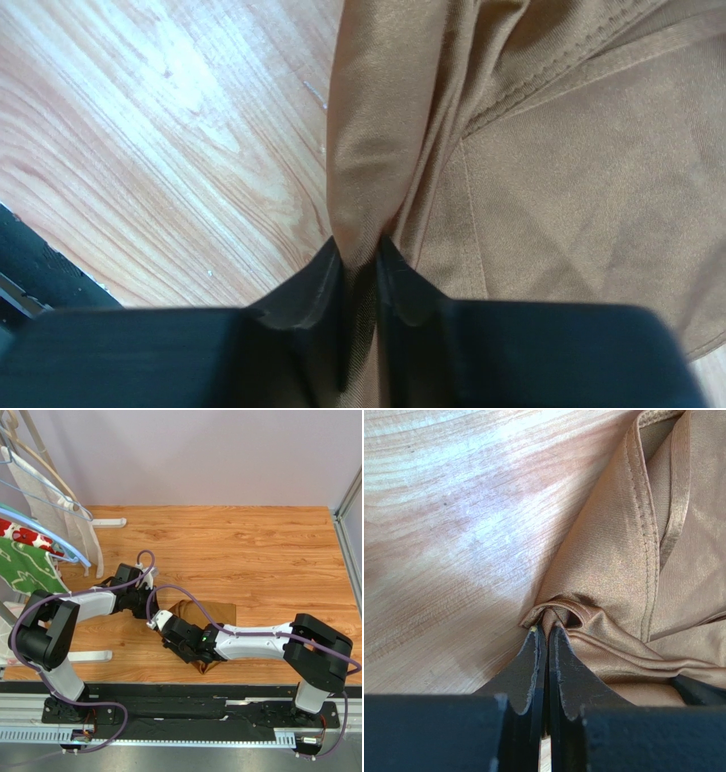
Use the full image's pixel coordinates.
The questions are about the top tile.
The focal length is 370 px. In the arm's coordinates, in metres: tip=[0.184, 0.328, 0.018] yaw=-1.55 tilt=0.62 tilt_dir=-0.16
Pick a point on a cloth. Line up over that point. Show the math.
Cloth: at (554, 170)
Where the gripper would land: (356, 244)
Error right in the picture ≈ 0.085 m
Error up in the picture ≈ 0.028 m
Picture right, in the arm's axes = (cos(yaw), sin(yaw)) = (cos(-1.55), sin(-1.55)) = (0.021, -1.000)
Picture up, in the arm's axes = (-sin(yaw), cos(yaw)) = (1.000, 0.021)
Move = error right × picture right + error up × picture up = 0.085 × (0.021, -1.000) + 0.028 × (1.000, 0.021) = (0.030, -0.084) m
Target = tip + move = (0.184, 0.328) + (0.030, -0.084) = (0.214, 0.244) m
Distance to move = √(0.030² + (-0.084)²) = 0.089 m
Lined up before the move (within 0.02 m)? 0.089 ≥ 0.02, so no
